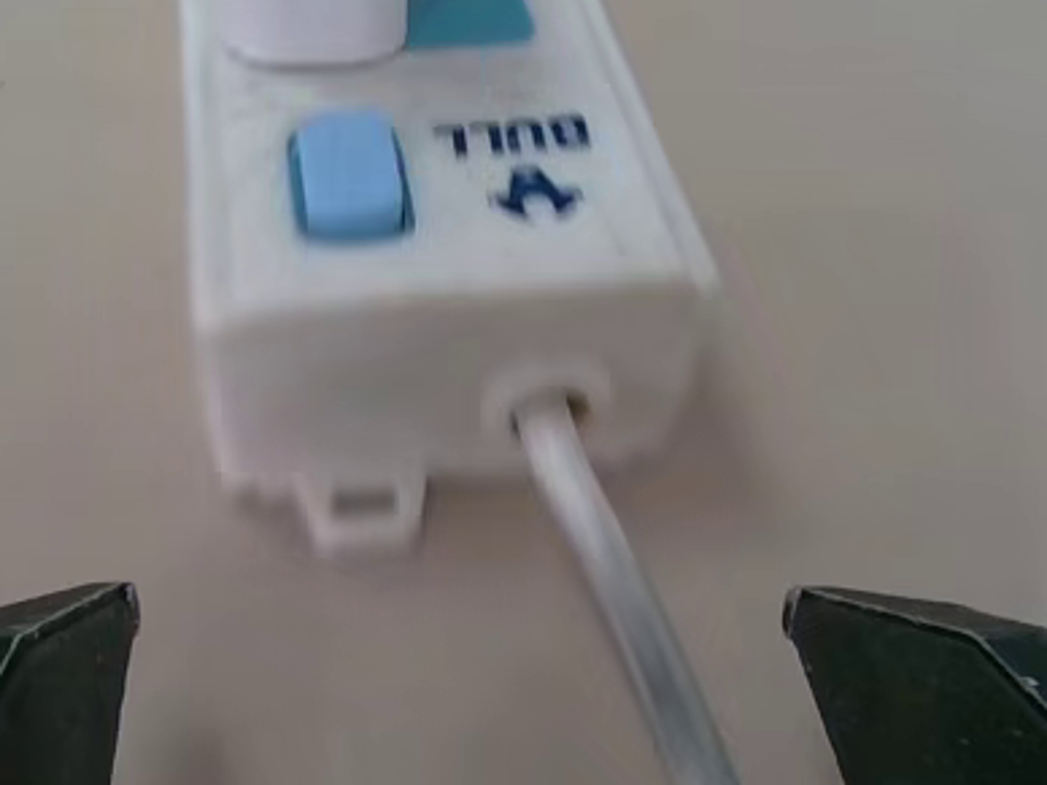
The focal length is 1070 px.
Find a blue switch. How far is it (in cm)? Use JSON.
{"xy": [346, 171], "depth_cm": 12.1}
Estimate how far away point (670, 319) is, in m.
0.122
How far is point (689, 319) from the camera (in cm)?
12.2
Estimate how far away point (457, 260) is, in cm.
11.8
